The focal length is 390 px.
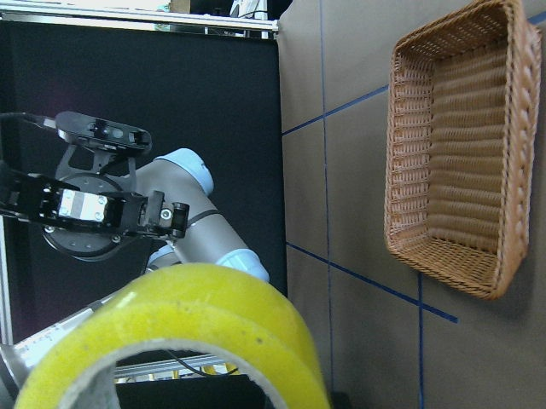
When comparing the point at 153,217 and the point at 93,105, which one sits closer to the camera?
the point at 153,217

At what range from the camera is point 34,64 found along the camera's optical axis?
1.250 meters

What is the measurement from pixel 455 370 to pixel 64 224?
0.584 meters

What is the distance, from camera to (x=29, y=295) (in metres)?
1.275

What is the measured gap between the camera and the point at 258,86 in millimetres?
1424

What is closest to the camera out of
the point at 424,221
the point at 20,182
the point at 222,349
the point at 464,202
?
the point at 222,349

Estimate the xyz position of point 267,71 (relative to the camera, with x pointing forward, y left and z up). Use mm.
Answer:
(1429, 24, 479)

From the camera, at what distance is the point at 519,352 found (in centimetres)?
49.3

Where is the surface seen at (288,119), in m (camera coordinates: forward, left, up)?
(1.348, -0.050, 0.286)

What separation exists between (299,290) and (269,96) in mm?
697

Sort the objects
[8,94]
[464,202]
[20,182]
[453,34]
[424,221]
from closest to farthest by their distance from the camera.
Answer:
[20,182], [453,34], [464,202], [424,221], [8,94]

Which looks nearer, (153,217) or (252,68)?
(153,217)

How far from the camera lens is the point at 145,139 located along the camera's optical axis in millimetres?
416

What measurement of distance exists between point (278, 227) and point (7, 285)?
88.8 centimetres

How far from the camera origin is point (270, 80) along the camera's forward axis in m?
1.432

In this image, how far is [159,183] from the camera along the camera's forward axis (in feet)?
1.659

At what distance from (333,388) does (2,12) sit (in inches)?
57.68

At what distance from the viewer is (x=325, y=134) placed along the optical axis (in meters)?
1.052

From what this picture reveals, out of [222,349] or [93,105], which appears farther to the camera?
[93,105]

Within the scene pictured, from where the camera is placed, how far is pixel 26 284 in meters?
1.269

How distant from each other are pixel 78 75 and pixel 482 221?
1.266 m

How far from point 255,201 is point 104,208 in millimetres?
1101

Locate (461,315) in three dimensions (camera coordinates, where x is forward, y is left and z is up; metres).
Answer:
(0.591, -0.280, -0.169)
